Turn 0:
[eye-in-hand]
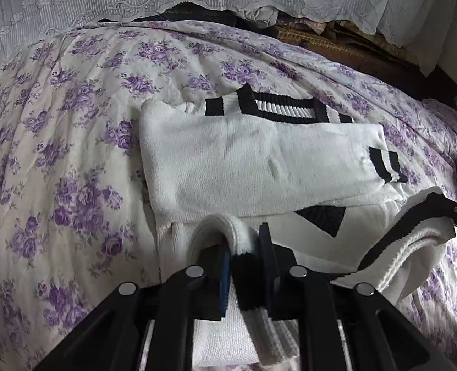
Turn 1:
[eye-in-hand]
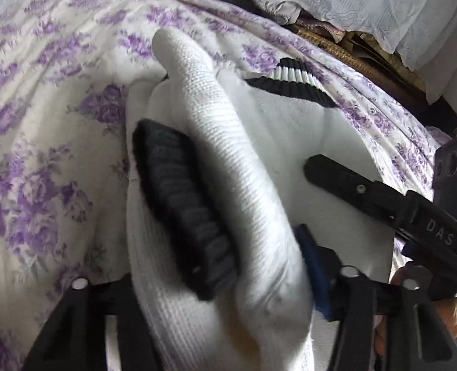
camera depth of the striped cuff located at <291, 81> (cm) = 16.6
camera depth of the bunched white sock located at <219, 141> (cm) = 8.2
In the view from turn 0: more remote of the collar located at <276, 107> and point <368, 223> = collar located at <276, 107>
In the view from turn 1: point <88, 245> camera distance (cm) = 8.9
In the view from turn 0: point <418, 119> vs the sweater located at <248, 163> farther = point <418, 119>
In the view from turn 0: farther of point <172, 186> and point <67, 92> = point <67, 92>
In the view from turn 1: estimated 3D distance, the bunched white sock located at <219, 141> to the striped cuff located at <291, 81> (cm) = 12.4
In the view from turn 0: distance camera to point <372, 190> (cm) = 23.4
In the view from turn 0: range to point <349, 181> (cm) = 23.2
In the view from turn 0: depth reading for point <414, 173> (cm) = 28.5
